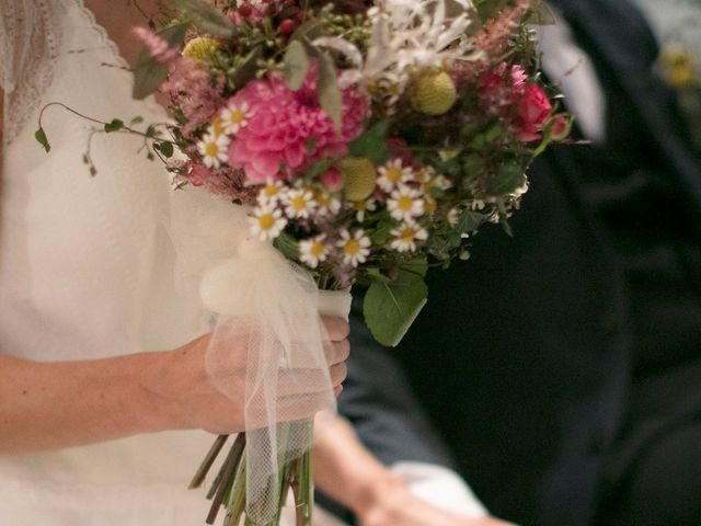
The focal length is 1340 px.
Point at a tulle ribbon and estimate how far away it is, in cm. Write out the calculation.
Pixel: (256, 336)
Edge pixels: (210, 195), (273, 517)
Span in pixels = √((273 - 210)² + (517 - 195)²) = 328 px
Physical span ≈ 24.3 cm
Distance from the camera = focal length · physical span / span in pixels = 1340 · 24.3 / 328 = 99.3 cm
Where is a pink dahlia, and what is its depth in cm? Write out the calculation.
Pixel: (290, 128)
Edge pixels: (230, 147), (367, 104)
Span in pixels = √((367 - 230)² + (147 - 104)²) = 144 px
Physical span ≈ 9.3 cm
Distance from the camera = focal length · physical span / span in pixels = 1340 · 9.3 / 144 = 86.5 cm
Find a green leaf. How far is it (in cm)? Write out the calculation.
Pixel: (330, 89)
Edge pixels: (323, 53), (336, 130)
Span in pixels = √((336 - 323)² + (130 - 53)²) = 78 px
Physical span ≈ 5.0 cm
Distance from the camera = focal length · physical span / span in pixels = 1340 · 5.0 / 78 = 85.9 cm
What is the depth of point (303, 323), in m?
0.98
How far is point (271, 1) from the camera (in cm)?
91.2
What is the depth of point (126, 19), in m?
1.18
